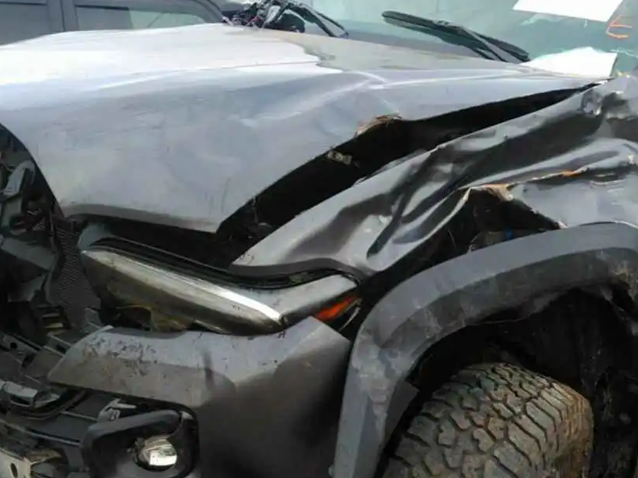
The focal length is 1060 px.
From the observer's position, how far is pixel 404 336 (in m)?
2.07

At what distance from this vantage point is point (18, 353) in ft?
8.24

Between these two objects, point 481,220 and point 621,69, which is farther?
point 621,69

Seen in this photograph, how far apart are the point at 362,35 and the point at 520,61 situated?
624mm

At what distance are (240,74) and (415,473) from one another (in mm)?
988

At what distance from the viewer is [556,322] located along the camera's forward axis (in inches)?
105

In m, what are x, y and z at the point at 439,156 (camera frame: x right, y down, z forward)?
(0.26, -0.17, 2.24)

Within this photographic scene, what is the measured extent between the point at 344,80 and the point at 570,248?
0.64 meters

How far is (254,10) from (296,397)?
223cm

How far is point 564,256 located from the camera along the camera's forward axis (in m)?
2.31

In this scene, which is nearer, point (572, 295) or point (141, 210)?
point (141, 210)

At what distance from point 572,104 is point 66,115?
1125 millimetres

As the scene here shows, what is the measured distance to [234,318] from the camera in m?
2.02

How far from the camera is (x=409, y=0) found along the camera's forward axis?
3.42m

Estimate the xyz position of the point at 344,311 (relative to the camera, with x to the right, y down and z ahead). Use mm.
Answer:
(51, 144, 2099)

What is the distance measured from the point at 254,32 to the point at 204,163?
1442 mm

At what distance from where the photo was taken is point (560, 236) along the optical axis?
2330mm

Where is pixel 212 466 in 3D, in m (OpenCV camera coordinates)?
(-0.20, 0.43, 2.01)

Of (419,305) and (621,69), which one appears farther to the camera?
(621,69)

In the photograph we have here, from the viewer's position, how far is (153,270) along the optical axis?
2.12 metres

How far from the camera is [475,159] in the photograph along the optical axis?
2.28 metres
